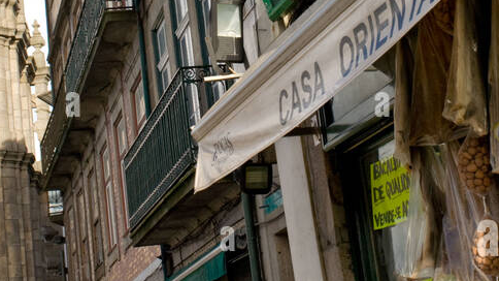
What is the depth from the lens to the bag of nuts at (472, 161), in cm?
568.4
